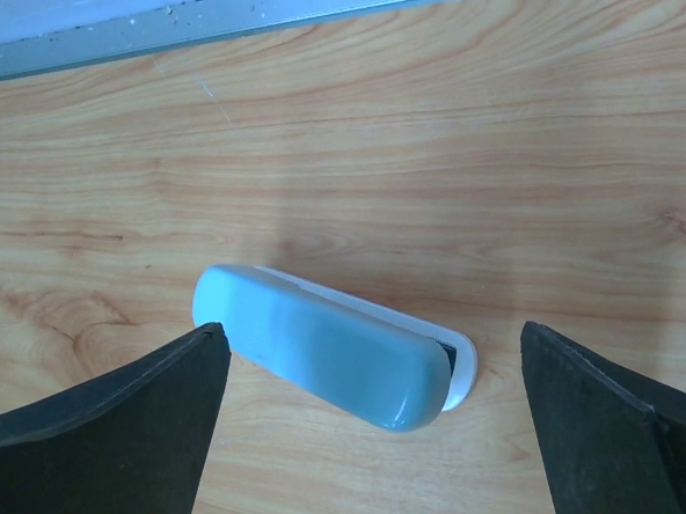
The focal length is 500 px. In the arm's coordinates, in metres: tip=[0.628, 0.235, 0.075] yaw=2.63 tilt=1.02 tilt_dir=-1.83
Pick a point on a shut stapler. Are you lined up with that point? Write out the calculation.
Shut stapler: at (322, 347)
Where the gripper would land if lowered vertically: (354, 335)
Gap right in the picture ≈ -0.009 m
Gap up in the picture ≈ -0.004 m
Picture right, in the arm's axes = (cos(yaw), sin(yaw)) = (cos(2.63), sin(2.63)) = (-0.872, 0.490)
Picture up, in the arm's axes = (-sin(yaw), cos(yaw)) = (-0.490, -0.872)
Move = gap right · picture right + gap up · picture up = -0.009 · (-0.872, 0.490) + (-0.004) · (-0.490, -0.872) = (0.010, -0.001) m
New position = tip + move = (0.628, 0.235) + (0.010, -0.001) = (0.638, 0.234) m
Distance to move = √(0.010² + (-0.001)²) = 0.010 m
Lined up (within 0.02 m)? 0.010 < 0.02, so yes
